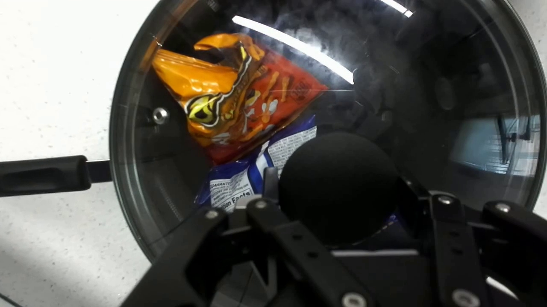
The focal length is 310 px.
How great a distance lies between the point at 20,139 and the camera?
0.961ft

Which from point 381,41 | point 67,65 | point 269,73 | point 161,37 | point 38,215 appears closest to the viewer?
point 161,37

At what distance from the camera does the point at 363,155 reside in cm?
15.0

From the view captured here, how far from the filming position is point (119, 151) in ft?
0.683

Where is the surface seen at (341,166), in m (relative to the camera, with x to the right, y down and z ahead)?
(0.031, 0.008, 0.150)

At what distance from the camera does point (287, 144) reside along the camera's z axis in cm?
23.3

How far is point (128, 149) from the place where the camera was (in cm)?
21.1

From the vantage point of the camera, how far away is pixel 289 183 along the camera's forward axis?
150 millimetres

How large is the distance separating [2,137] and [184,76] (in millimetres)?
216

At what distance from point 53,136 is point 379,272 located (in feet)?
1.037

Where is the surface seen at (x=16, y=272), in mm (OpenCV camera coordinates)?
(-271, 128, 325)

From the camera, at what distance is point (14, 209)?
309 millimetres

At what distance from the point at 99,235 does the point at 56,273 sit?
67 mm

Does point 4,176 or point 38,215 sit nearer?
point 4,176

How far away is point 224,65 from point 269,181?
10.0cm

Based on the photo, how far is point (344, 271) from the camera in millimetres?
78

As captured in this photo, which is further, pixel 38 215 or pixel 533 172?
pixel 38 215
